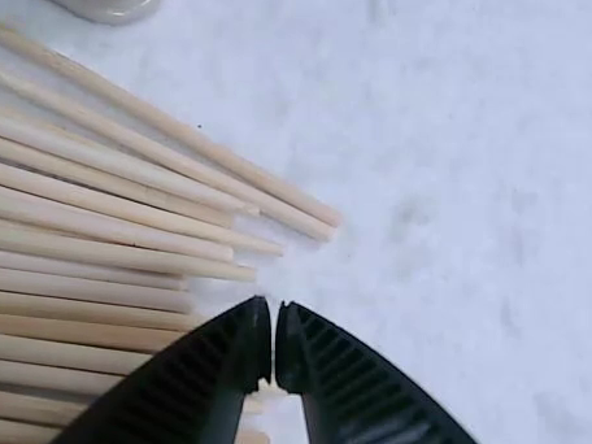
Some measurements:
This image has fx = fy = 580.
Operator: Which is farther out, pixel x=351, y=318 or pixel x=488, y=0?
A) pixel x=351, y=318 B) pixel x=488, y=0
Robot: B
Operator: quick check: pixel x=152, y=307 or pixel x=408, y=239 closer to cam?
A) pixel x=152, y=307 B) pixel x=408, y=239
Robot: A
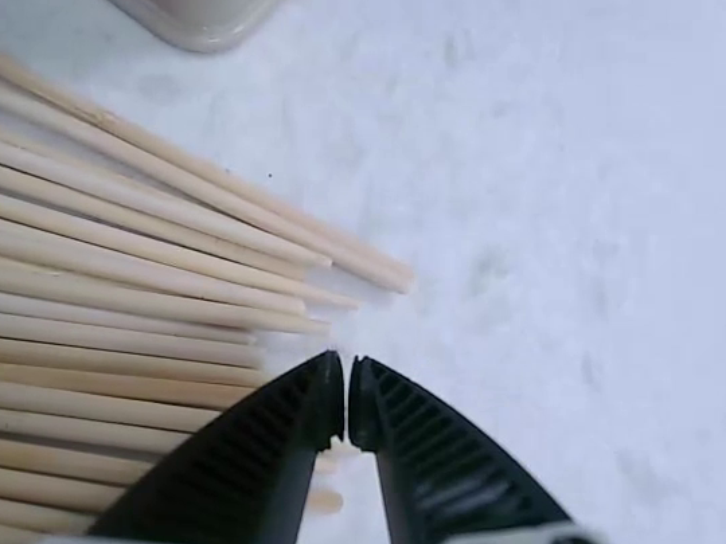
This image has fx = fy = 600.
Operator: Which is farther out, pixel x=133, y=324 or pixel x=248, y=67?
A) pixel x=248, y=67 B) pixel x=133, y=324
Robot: A
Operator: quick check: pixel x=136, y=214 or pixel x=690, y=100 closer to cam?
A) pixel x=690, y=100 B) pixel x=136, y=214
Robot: B
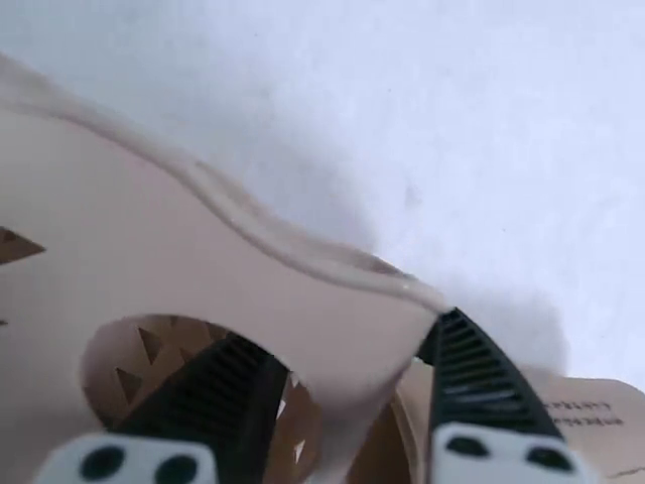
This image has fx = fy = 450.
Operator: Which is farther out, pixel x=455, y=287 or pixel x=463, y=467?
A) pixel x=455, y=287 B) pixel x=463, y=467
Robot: A
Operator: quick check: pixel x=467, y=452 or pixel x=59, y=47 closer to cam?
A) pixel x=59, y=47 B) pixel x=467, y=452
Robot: B
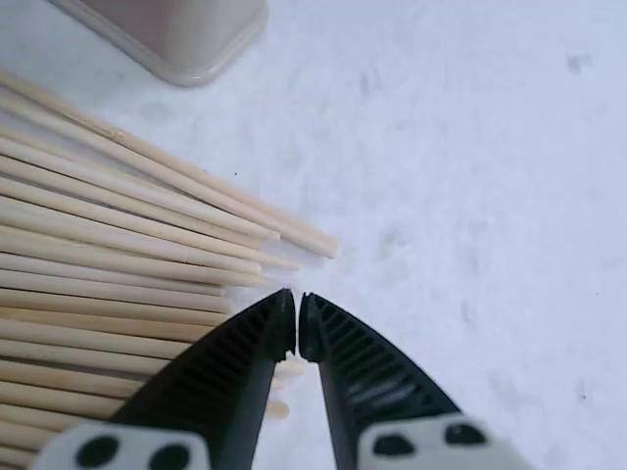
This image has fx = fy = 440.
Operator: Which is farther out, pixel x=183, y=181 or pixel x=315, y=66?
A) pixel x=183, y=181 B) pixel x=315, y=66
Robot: B
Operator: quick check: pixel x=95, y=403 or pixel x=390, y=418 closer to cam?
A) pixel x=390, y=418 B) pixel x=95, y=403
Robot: A
